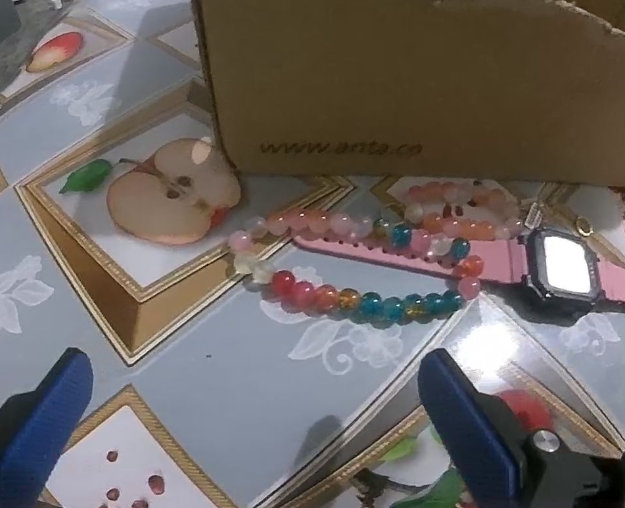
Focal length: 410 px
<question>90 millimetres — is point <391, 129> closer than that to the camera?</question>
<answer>no</answer>
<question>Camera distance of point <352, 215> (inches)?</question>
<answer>roughly 7.2 inches</answer>
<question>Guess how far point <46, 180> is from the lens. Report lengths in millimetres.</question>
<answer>roughly 182 millimetres</answer>
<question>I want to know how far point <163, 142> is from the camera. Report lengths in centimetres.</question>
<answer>roughly 19.9 centimetres</answer>
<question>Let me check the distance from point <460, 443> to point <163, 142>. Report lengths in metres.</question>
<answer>roughly 0.192 metres</answer>
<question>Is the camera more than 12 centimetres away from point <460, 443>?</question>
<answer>no</answer>
